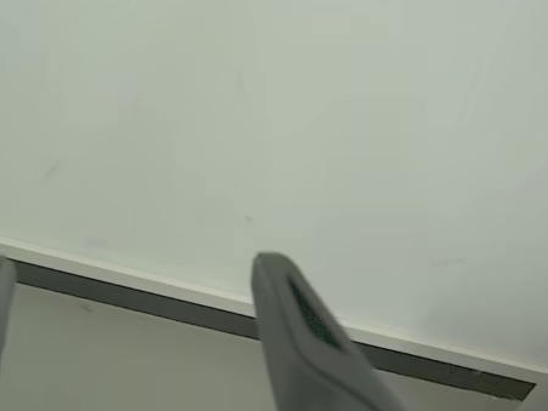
which is deeper the surface at [176, 87] or the surface at [414, 263]
Reply in plain English.
The surface at [414, 263] is further.
Relative to the camera, is the surface at [378, 0] farther off than the surface at [341, 211]? Yes or no?
No.
Is the surface at [353, 92] located more distant from the camera compared to the surface at [109, 5]? Yes or no?
Yes.
depth of the surface at [447, 86]
Use centimetres. Reply in plain English.
Around 77.4 cm.
